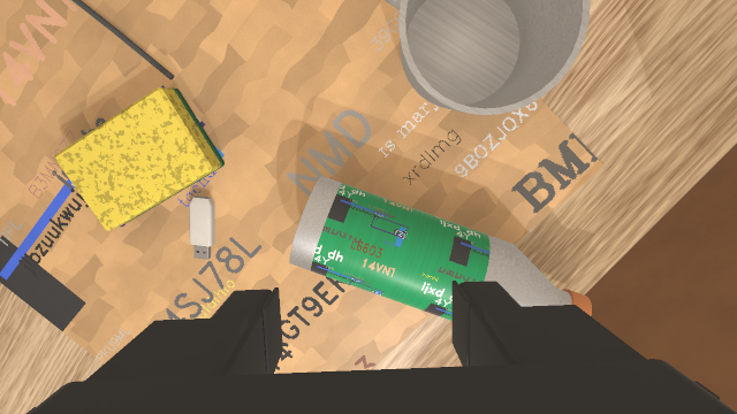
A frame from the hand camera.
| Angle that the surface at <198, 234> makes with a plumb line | 90° |
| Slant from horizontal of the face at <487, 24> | 0° |
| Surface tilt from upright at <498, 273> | 55° |
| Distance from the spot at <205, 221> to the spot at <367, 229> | 140mm |
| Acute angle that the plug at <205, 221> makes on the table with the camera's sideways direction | 84° |
